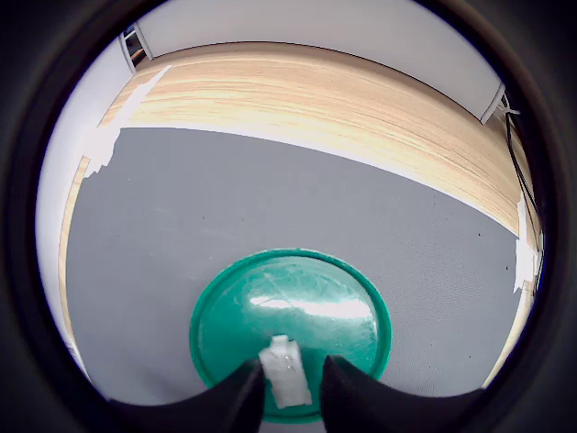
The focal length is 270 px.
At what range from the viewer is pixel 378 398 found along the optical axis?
3.9 cm

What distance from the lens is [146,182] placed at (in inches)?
4.84

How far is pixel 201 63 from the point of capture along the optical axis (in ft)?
0.506

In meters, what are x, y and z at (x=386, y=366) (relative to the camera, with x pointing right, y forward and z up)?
(0.045, 0.089, -0.068)

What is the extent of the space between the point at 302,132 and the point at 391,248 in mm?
70

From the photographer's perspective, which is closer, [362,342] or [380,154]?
[362,342]

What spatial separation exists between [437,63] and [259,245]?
0.166m

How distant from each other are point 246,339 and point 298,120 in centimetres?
10.8

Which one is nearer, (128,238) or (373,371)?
(373,371)

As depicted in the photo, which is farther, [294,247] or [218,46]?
[218,46]

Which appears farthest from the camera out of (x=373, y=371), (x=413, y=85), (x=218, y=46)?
(x=218, y=46)

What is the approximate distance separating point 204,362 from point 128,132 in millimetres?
158

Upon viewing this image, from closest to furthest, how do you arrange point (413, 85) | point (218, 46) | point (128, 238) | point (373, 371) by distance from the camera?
point (373, 371), point (128, 238), point (413, 85), point (218, 46)

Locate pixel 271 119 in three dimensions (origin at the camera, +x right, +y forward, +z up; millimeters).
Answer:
(-9, 129, 51)

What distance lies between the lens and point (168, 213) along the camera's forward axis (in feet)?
0.381

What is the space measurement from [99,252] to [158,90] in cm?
13.1

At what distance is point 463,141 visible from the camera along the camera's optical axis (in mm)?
122

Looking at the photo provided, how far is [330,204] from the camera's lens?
11.3cm

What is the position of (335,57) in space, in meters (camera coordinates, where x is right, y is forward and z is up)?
(0.033, 0.146, 0.116)

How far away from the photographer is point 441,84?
0.123 meters

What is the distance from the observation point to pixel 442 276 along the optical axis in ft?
0.327

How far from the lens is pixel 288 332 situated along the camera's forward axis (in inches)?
3.69

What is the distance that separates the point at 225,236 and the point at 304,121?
7.0cm
